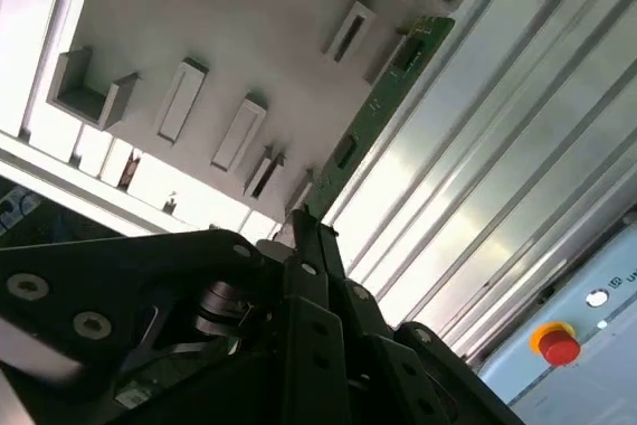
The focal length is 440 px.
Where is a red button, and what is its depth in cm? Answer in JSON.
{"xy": [560, 349], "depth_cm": 36.4}
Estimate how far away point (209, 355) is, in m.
0.110
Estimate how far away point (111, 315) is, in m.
0.078
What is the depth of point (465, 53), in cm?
30.2
